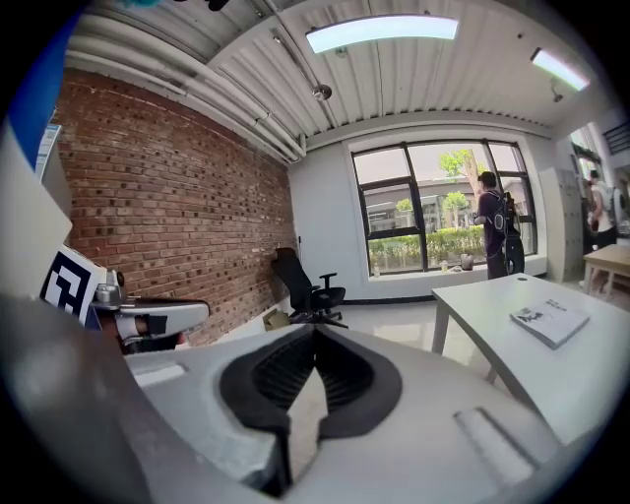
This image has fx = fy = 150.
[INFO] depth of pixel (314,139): 85.5 inches
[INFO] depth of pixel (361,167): 91.4 inches
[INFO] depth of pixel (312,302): 62.9 inches
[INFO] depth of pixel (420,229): 80.9 inches
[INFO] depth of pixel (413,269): 86.7 inches
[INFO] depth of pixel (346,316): 78.8 inches
